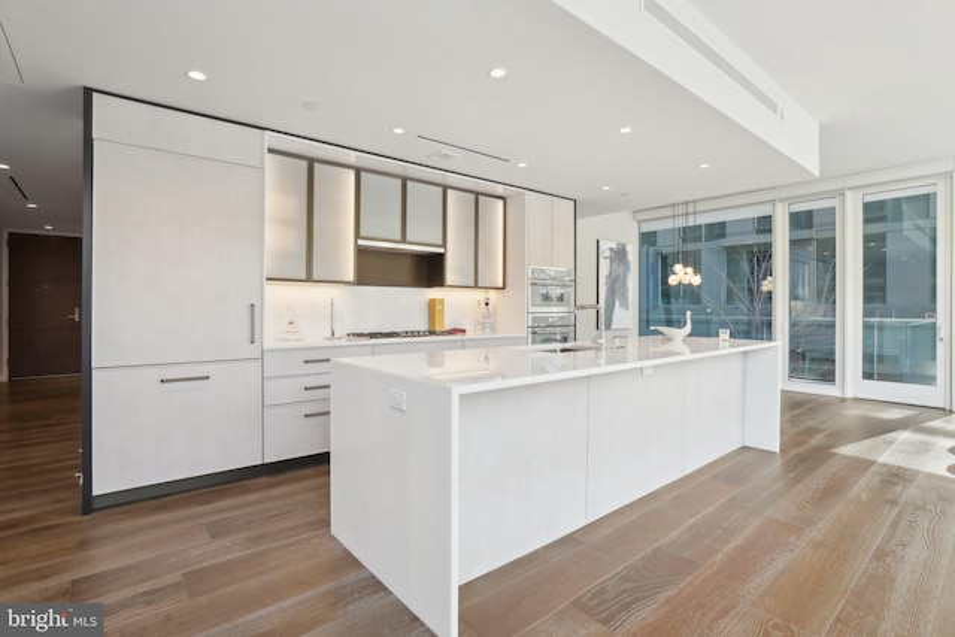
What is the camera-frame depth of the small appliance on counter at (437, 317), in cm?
509.0
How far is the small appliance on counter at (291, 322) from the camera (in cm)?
418.4
